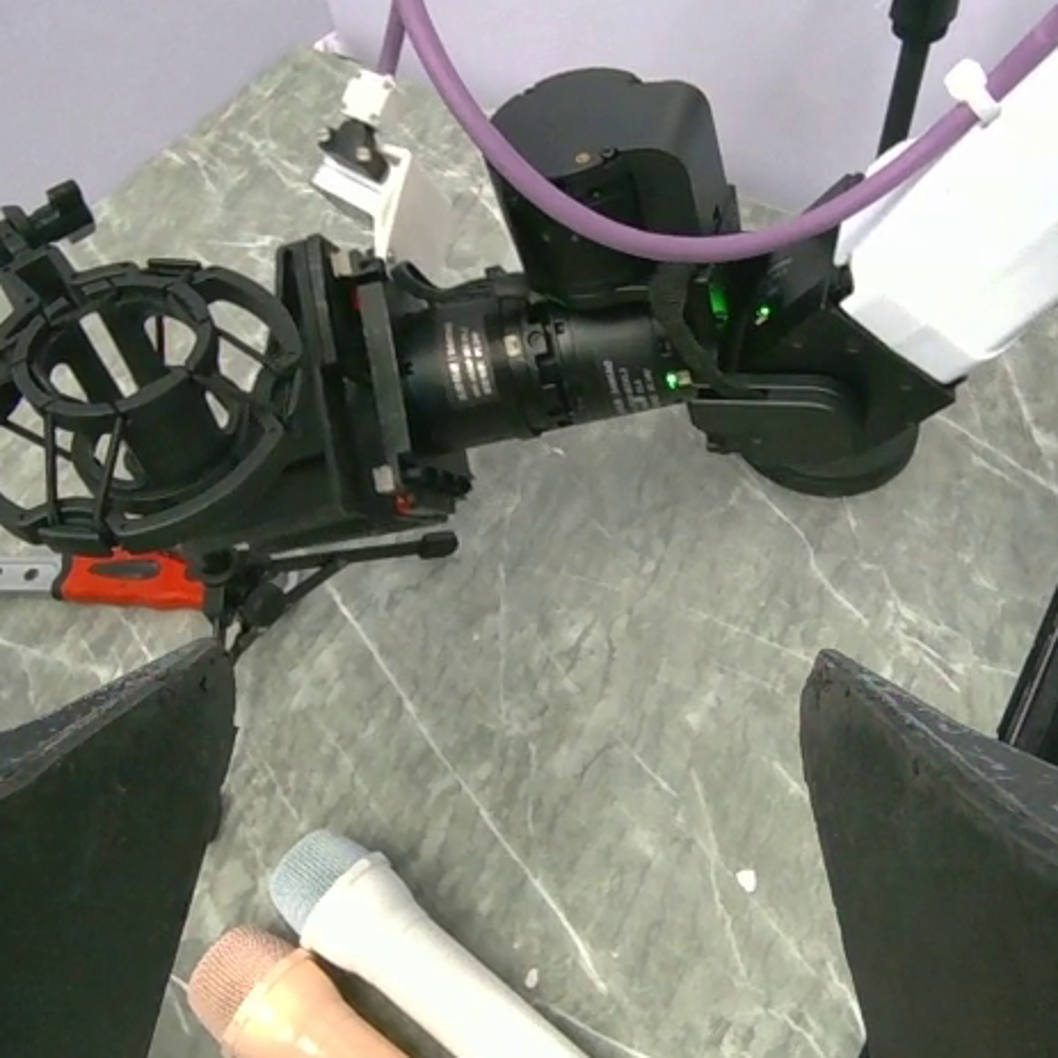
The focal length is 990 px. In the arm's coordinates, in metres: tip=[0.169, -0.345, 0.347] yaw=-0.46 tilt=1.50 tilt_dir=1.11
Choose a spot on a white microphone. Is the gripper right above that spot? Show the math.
White microphone: pixel (341, 896)
Where the gripper would land: (566, 1037)
Offset right in the image: about -0.093 m
Offset up in the image: about 0.046 m
Image right, in the arm's axes = (cos(yaw), sin(yaw)) = (cos(-0.46), sin(-0.46)) = (0.896, -0.444)
Image up, in the arm's axes = (-sin(yaw), cos(yaw)) = (0.444, 0.896)
Move = offset right * image right + offset up * image up = -0.093 * (0.896, -0.444) + 0.046 * (0.444, 0.896) = (-0.063, 0.083) m
Target = tip + move = (0.169, -0.345) + (-0.063, 0.083) = (0.106, -0.262) m
Length of the move = sqrt((-0.063)^2 + 0.083^2) = 0.104 m
Lined up (within 0.02 m)? 0.104 >= 0.02, so no
